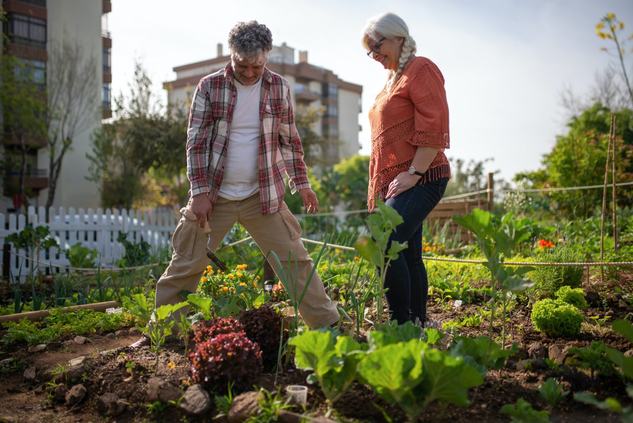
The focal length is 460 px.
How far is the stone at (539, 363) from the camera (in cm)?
175.1
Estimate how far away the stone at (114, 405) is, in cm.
166.9
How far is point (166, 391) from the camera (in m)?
1.572
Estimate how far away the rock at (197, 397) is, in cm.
145.8
